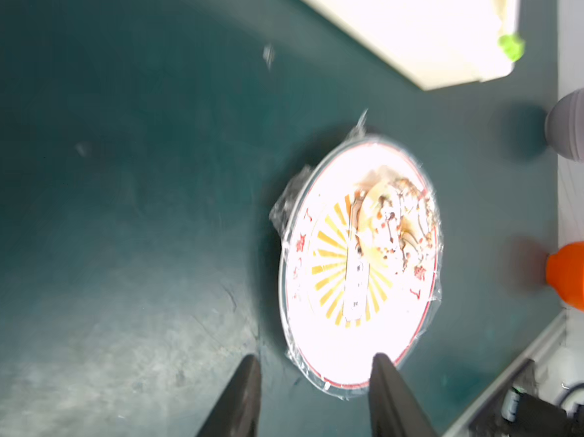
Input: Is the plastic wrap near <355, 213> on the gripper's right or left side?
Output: Right
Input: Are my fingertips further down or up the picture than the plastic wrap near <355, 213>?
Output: Down
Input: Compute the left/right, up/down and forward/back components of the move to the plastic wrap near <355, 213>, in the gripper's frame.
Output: Right 2.8 centimeters, down 3.5 centimeters, forward 15.0 centimeters
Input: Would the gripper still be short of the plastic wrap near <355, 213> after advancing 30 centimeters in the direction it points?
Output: No
